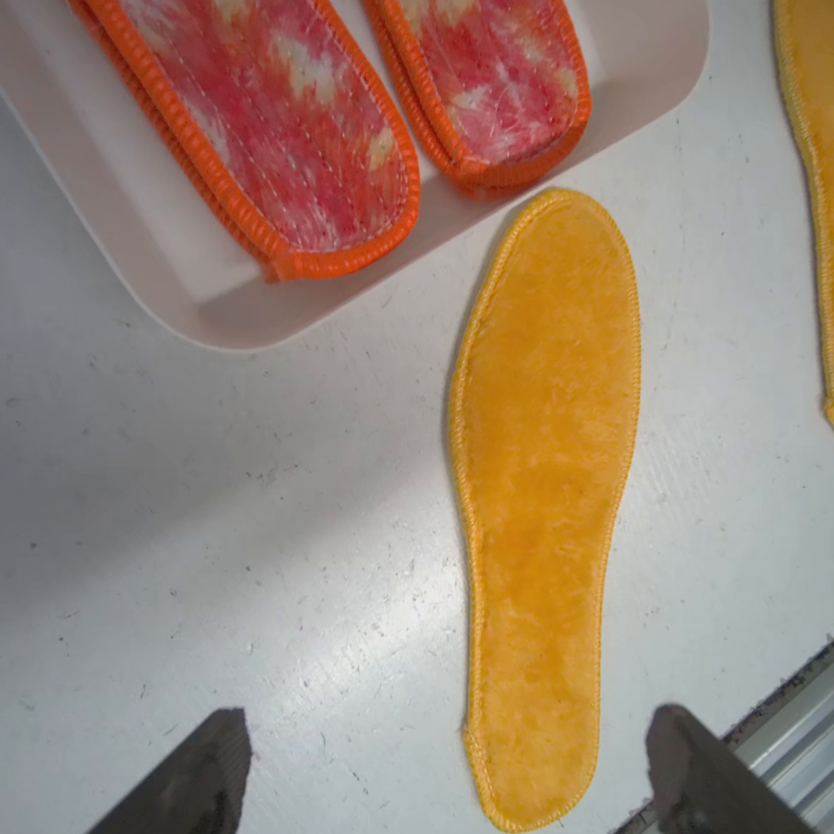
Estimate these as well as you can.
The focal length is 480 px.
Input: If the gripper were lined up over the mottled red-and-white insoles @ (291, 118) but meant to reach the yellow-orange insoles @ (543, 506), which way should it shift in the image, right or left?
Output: Right.
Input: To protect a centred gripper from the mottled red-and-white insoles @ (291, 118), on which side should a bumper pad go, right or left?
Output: Left.
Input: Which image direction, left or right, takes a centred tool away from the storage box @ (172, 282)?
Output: Right.
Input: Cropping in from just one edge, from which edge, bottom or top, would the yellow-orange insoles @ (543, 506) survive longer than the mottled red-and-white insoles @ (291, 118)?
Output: Top.
